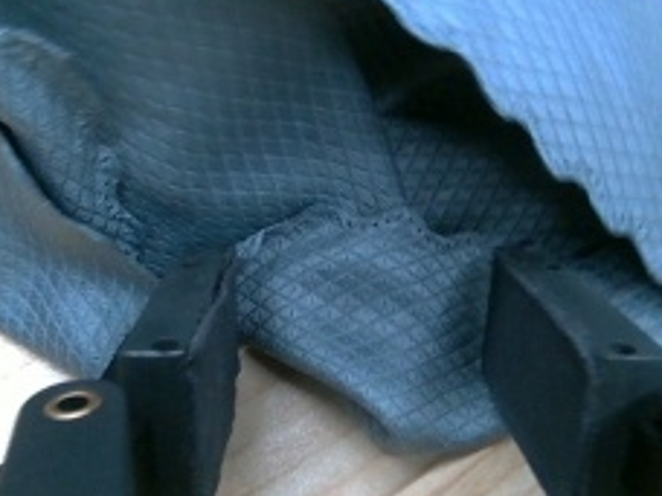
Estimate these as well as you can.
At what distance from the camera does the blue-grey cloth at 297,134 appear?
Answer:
approx. 0.092 m
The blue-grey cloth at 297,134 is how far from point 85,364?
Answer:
approx. 0.046 m
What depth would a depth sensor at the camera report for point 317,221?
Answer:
approx. 0.095 m
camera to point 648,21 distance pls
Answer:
approx. 0.096 m
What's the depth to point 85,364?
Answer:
approx. 0.092 m
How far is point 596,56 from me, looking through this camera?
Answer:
approx. 0.081 m
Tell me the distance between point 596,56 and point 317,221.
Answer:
approx. 0.043 m
